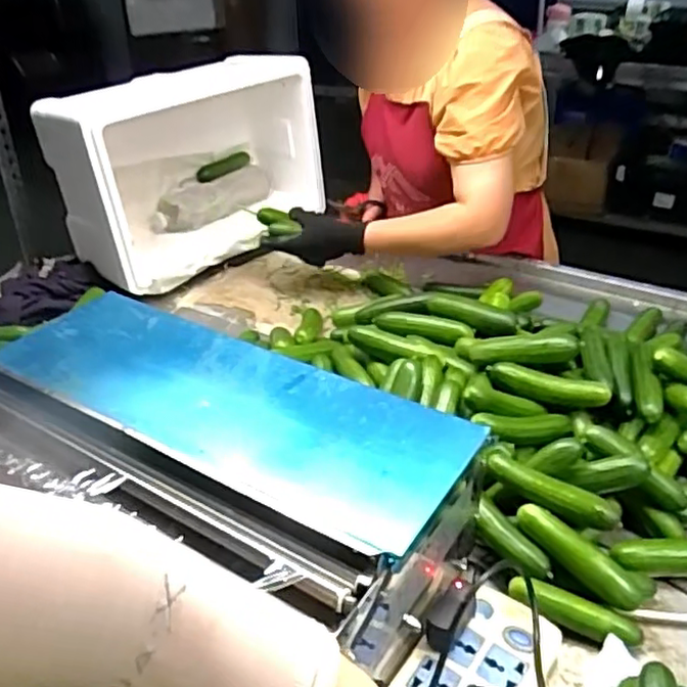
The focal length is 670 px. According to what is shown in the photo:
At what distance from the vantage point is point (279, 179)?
1419 mm

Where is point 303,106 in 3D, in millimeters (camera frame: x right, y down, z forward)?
(-75, -440, 1251)

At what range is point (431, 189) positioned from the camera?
45.03 inches

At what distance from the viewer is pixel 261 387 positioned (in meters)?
0.660

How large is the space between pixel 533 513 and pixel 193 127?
856 millimetres

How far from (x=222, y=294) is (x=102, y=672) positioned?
0.889 m

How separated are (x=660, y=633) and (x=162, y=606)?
49.7 centimetres

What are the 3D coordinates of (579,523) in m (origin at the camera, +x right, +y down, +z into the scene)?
(0.222, 0.170, 0.636)

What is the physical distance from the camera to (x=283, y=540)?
49.7 cm

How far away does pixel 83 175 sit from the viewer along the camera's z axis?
3.598ft

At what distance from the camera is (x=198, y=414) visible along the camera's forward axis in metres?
0.626

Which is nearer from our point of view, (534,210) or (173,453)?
(173,453)

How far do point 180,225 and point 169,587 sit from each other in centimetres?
104.6

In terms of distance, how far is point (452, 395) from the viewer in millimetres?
721

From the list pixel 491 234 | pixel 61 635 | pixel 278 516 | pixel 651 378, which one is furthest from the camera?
pixel 491 234

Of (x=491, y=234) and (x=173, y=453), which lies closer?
(x=173, y=453)

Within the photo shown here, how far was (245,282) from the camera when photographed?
123.0 cm

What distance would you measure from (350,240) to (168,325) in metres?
0.408

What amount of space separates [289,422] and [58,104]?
72.3 cm

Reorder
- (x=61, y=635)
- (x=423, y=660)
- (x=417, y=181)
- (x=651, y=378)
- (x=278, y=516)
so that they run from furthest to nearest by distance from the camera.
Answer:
1. (x=417, y=181)
2. (x=651, y=378)
3. (x=423, y=660)
4. (x=278, y=516)
5. (x=61, y=635)

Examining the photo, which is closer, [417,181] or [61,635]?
[61,635]

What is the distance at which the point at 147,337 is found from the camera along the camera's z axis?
2.414ft

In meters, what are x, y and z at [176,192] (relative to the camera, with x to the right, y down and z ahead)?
(-0.328, -0.296, 1.322)
